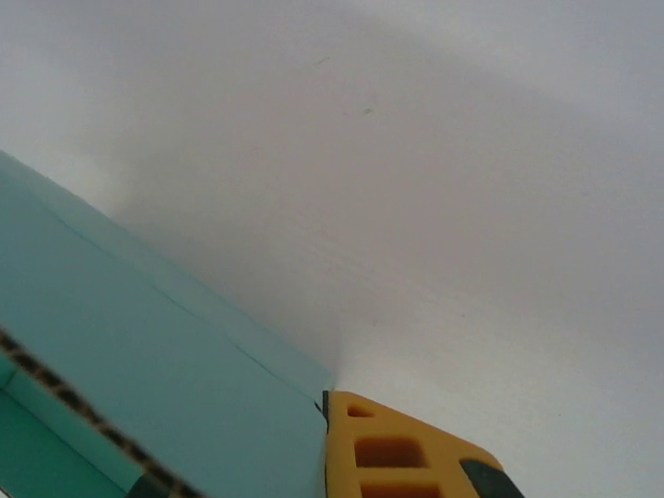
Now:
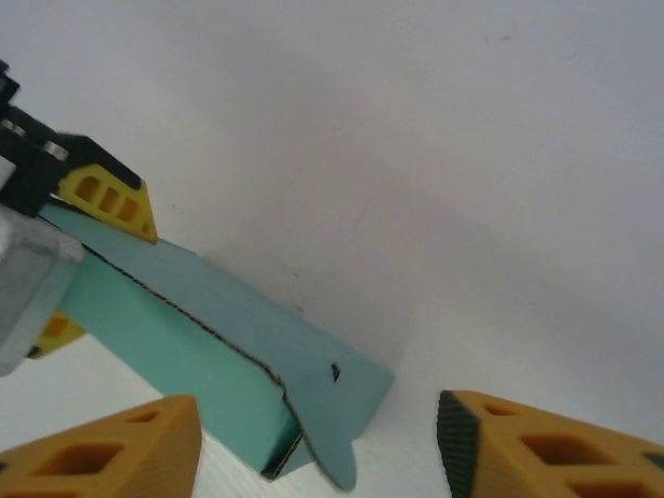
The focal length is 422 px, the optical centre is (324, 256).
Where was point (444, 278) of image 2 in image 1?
hidden
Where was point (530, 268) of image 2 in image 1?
[445, 384]
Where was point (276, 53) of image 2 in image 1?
[78, 139]
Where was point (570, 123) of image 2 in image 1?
[453, 208]
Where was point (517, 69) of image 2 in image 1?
[385, 146]
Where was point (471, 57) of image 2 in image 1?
[333, 133]
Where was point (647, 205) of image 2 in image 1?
[540, 294]
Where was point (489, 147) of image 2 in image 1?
[375, 247]
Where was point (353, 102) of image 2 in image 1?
[202, 204]
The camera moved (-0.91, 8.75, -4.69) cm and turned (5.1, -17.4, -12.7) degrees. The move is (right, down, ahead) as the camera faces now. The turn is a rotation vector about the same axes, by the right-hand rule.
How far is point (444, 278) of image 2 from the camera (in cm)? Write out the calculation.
Same point in image 1: hidden, so can't triangulate
Depth ≈ 22.5 cm
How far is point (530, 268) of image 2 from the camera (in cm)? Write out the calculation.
Same point in image 1: (445, 384)
Lens distortion: small
With the camera's turn undone = (445, 384) rotated by (-5.1, 17.4, 12.7) degrees = (565, 492)
Shift in y = 492 - 268 = 224 px
Pixels from centre = 492 - 256 = 236 px
Depth = (focal length · move down - pixels from centre · move ahead) / shift = (422 · 8.75 - 236 · (-4.69)) / 224 = (3692.5 - (-1106.84)) / 224 = 4799.34 / 224 = 21.4 cm
